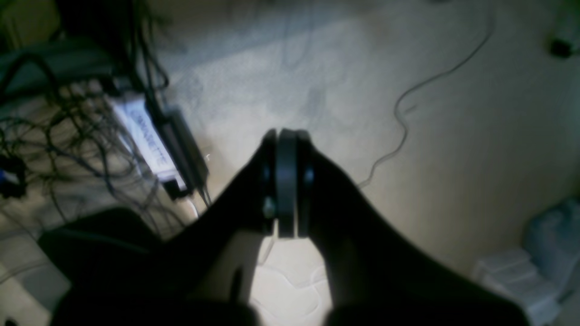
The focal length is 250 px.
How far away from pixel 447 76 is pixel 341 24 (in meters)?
0.14

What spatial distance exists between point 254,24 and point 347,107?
129 millimetres

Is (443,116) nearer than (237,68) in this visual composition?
No

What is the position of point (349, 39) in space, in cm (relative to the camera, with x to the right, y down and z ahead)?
(6.0, -12.6, 25.0)

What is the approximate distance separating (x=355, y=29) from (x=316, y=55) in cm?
4.4

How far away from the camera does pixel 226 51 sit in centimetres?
23.5

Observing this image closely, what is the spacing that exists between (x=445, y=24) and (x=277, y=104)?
0.646 ft

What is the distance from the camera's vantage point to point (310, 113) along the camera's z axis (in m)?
0.28

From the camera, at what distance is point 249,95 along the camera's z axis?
0.26 metres

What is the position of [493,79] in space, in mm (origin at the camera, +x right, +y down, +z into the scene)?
(248, -103, 299)

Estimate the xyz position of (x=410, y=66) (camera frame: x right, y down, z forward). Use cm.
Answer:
(13.3, -10.7, 27.3)

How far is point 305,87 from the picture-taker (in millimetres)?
263

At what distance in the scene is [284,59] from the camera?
0.813ft

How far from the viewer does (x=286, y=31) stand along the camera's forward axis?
23.7cm

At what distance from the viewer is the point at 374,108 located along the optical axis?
0.29 m

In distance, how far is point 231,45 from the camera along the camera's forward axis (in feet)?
0.77

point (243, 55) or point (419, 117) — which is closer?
point (243, 55)

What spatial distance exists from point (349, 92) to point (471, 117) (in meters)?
0.18

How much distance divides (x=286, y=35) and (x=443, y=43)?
0.568 feet

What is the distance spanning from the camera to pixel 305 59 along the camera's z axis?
251mm
